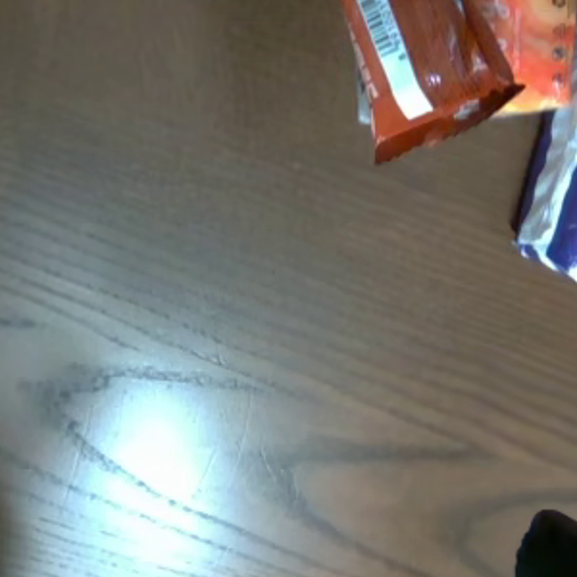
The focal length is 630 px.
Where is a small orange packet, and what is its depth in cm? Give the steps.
Pixel: (433, 62)
Edge pixels: (360, 70), (495, 40)
Apparent size = √((495 - 360)² + (70 - 40)²) = 138 px
True size ≈ 4.3 cm
Depth = focal length × true size / apparent size = 630 × 4.3 / 138 = 19.6 cm
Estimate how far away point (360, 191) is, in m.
0.26
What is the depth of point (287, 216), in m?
0.26
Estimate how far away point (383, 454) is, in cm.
29.9
